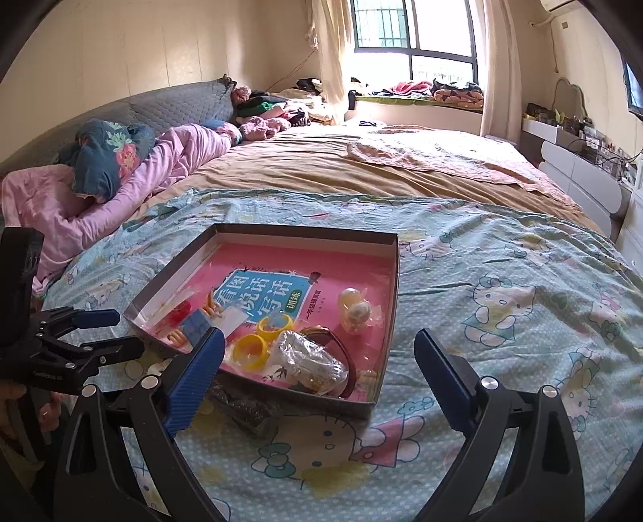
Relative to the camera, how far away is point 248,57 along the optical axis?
195.8cm

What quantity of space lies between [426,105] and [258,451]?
294.9 cm

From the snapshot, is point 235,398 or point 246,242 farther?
point 246,242

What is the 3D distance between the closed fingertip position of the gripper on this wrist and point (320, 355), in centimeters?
7.1

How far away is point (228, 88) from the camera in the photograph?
171.7cm

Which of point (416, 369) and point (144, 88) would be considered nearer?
point (416, 369)

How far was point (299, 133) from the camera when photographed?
57.31 inches

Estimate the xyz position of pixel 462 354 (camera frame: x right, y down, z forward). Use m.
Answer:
(0.140, 0.088, 0.199)

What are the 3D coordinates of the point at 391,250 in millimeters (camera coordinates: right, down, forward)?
(98, -19, 324)

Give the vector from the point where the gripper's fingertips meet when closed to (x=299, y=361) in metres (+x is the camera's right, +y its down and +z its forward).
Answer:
(-0.016, 0.042, 0.058)

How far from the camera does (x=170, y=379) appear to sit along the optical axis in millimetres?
70

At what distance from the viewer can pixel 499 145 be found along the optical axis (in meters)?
1.034

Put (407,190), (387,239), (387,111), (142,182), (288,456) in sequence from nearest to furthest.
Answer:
1. (288,456)
2. (387,239)
3. (407,190)
4. (142,182)
5. (387,111)

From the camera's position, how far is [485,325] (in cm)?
21.5

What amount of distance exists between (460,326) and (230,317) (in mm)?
250

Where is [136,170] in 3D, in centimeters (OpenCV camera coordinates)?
(-65.7, -33.8, 65.7)

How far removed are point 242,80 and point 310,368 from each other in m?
2.869

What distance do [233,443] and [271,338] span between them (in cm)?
11.0

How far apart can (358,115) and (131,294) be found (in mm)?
2851

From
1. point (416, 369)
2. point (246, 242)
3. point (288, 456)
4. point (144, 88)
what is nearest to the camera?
point (288, 456)

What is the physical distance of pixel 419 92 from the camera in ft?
7.081

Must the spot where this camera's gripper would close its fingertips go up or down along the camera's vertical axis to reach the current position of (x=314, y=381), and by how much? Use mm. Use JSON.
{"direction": "down", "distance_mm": 55}

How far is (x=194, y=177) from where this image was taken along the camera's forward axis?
0.887 meters

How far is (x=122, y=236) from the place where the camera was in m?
0.513

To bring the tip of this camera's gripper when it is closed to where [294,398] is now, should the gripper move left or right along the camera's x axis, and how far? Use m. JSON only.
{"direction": "left", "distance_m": 0.020}

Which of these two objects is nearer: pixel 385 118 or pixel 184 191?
pixel 184 191

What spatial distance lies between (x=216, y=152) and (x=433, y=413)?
1.353 metres
